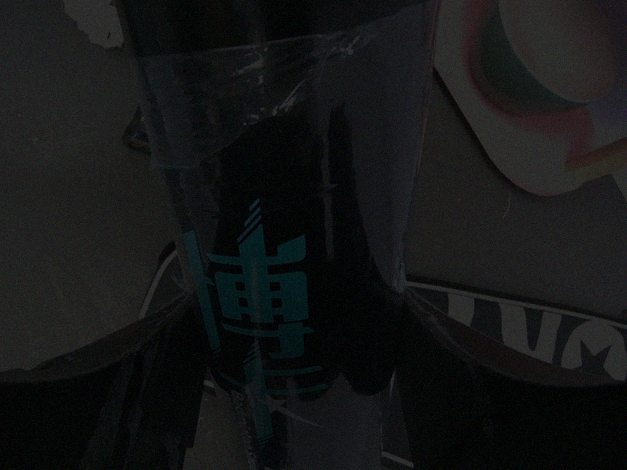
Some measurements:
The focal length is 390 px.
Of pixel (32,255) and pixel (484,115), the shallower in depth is pixel (32,255).
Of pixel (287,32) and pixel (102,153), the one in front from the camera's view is pixel (287,32).
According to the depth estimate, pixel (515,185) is 44.6 cm from the camera.
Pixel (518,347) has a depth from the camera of 37.2 cm.
